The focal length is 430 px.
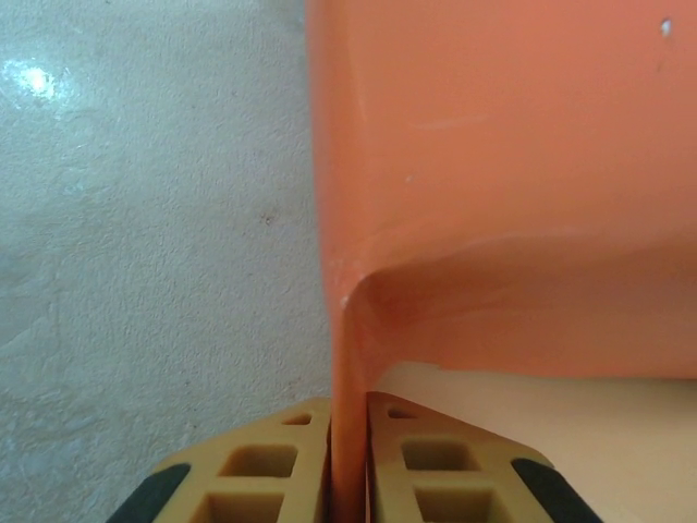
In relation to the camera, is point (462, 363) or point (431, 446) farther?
point (462, 363)

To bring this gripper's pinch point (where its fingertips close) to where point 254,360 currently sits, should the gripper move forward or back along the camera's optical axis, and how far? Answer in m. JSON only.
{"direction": "forward", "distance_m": 0.018}

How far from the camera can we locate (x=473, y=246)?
11.4cm

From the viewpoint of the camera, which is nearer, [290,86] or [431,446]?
[431,446]

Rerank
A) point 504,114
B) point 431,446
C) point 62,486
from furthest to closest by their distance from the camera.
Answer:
point 504,114, point 62,486, point 431,446

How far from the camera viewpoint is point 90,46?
5.27 inches

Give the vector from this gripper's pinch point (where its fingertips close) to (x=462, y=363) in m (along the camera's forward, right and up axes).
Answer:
(0.019, 0.031, 0.006)

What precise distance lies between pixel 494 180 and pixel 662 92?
0.06 m

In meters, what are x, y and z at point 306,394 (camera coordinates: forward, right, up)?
(0.110, -0.010, -0.035)

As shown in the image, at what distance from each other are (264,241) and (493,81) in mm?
86

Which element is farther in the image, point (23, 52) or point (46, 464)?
point (23, 52)

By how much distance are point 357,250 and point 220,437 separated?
2.42 inches

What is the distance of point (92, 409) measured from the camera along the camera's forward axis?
0.11 metres

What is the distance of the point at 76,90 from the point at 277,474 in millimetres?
127

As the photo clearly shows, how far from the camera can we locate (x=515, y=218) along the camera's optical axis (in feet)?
0.37

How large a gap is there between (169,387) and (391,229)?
2.84 inches

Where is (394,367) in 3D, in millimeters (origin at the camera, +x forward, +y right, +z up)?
(113, 13, -29)

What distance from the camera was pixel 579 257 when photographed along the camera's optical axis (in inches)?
4.14

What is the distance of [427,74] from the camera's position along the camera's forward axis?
13.2cm

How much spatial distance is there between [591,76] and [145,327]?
0.486 feet

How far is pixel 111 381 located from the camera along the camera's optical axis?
0.358 ft

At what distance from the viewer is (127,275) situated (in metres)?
0.12

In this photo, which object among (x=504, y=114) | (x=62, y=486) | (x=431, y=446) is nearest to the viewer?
(x=431, y=446)

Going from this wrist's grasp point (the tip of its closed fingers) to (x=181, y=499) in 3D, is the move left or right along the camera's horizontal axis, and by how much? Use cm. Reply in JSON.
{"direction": "left", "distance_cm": 2.3}

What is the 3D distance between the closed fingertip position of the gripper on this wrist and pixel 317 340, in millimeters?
24

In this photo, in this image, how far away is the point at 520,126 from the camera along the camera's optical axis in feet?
0.41

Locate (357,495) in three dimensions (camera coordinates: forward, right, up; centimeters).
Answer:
(7.0, 0.2, -3.9)
